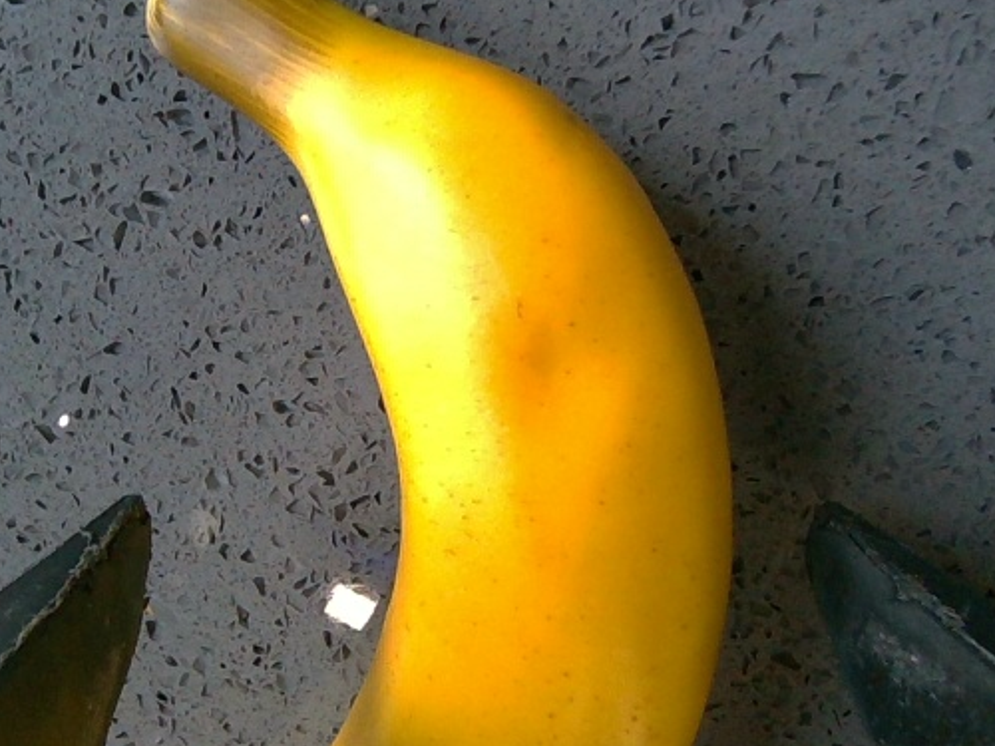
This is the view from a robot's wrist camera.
(1) how far should the hand go to the side and up or down to be in front of the table banana
Solution: right by 0.003 meters, then up by 0.034 meters
(2) Estimate how far from the lens the table banana is.
Solution: about 0.079 meters
